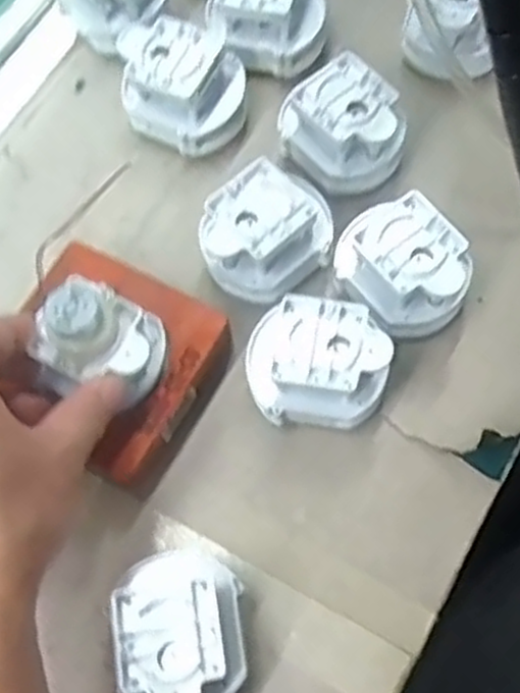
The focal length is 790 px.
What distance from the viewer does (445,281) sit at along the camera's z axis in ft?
1.263

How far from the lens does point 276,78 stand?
489 millimetres

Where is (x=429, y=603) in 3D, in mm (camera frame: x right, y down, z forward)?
(82, 124, 372)

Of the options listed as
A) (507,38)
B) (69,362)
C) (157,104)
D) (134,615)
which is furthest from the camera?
(157,104)

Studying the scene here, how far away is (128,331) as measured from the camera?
0.380m

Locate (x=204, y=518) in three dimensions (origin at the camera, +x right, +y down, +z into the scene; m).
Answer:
(-0.028, 0.086, 0.395)

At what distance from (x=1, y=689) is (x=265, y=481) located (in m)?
0.173

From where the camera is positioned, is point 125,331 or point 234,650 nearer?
point 234,650

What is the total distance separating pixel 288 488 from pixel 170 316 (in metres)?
0.107

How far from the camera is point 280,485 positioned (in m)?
0.402

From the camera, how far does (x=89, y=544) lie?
39.8 cm

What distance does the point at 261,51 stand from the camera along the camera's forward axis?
1.578ft

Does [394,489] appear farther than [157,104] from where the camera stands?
No

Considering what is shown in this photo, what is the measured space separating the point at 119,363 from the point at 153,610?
114 millimetres

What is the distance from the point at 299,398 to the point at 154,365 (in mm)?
75

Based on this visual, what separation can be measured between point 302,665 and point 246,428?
12.1 centimetres

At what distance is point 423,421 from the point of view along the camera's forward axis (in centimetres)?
40.6

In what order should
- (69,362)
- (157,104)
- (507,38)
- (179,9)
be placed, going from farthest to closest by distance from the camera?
(179,9)
(157,104)
(69,362)
(507,38)

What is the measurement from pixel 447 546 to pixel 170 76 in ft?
0.956

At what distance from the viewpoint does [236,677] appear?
33.9 centimetres

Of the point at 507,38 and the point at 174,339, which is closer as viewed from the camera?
the point at 507,38

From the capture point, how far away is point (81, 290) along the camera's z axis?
0.361 metres

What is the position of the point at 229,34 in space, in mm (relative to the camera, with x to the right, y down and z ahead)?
(-17, -183, 481)
